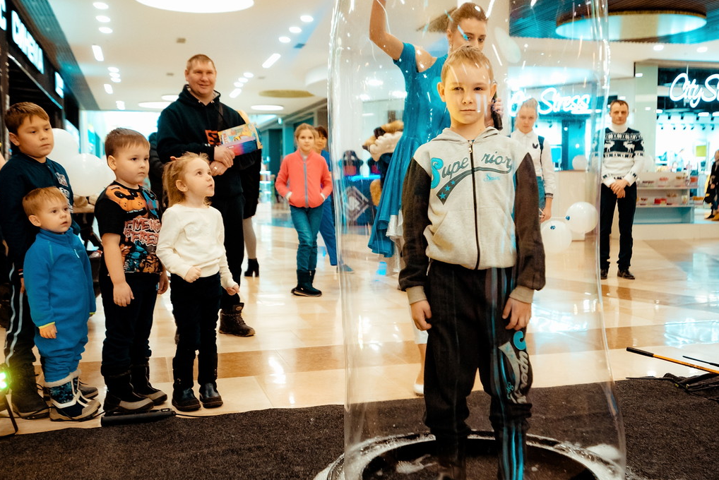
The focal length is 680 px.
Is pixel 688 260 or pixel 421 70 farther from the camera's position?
pixel 688 260

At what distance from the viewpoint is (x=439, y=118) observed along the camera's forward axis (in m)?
1.78

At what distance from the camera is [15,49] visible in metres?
8.88

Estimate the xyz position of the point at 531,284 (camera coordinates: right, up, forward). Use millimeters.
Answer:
(411, -107, 1608)

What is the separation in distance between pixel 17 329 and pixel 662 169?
1321 centimetres

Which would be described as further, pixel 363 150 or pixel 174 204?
pixel 174 204

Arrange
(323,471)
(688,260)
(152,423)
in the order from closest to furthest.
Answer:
(323,471)
(152,423)
(688,260)

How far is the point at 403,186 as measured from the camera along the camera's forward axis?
1767mm

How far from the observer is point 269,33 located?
1266 centimetres

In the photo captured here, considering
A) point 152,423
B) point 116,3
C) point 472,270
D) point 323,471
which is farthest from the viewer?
point 116,3

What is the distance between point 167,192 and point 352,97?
1.19 metres

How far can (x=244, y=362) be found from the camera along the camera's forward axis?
11.3 ft

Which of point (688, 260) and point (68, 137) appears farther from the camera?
point (688, 260)

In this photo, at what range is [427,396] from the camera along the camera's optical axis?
68.9 inches

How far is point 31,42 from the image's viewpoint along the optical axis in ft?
33.8

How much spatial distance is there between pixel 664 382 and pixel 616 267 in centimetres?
482

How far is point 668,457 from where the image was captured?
2.09 m

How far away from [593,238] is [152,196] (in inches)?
70.6

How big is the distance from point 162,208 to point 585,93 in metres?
3.55

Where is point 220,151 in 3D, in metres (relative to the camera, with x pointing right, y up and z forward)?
(-0.70, 0.45, 3.44)

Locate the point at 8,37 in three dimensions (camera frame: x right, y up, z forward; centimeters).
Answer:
(-427, 247, 837)

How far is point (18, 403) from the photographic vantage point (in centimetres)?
271

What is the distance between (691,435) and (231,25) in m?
11.1
